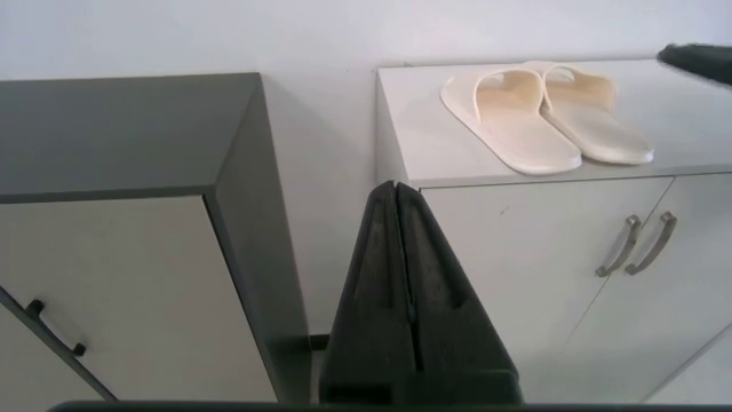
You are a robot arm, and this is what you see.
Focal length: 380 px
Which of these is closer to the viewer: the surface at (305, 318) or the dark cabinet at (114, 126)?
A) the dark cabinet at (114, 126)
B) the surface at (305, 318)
A)
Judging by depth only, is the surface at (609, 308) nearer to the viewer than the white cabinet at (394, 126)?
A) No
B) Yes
A)
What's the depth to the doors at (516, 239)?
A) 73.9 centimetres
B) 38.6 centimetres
B)
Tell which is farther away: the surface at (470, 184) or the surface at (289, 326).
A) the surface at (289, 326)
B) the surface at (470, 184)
A)
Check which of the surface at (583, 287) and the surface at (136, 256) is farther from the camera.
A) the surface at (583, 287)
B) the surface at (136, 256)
A)
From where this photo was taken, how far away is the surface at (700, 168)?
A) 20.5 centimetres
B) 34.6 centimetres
B)
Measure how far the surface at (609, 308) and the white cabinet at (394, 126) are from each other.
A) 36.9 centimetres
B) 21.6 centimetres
A)
